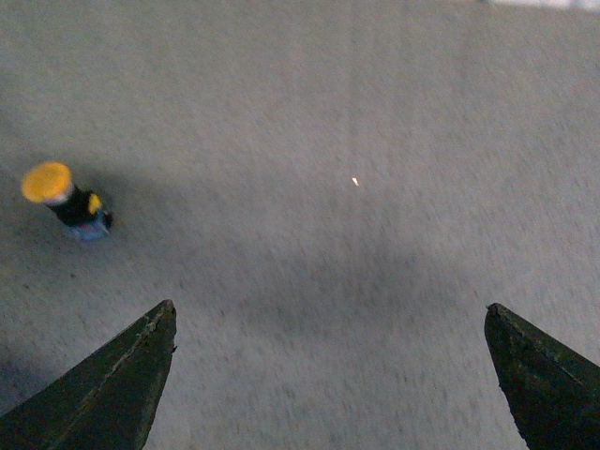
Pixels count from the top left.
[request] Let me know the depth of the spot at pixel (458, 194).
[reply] It's roughly 34.5 cm from the lens.
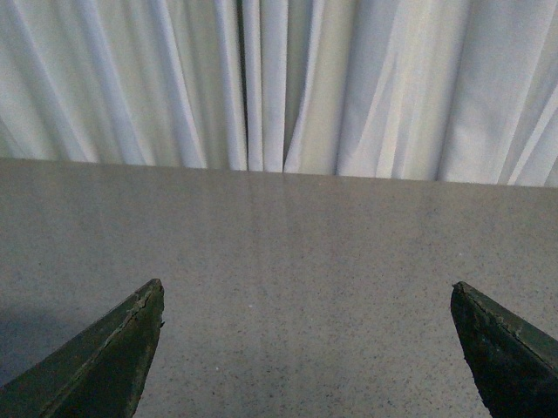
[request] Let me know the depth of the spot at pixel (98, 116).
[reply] It's roughly 74.3 cm from the lens.
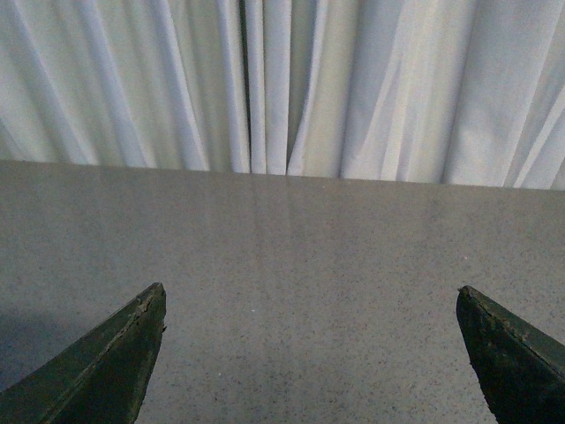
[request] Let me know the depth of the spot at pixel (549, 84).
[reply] It's roughly 51.0 cm from the lens.
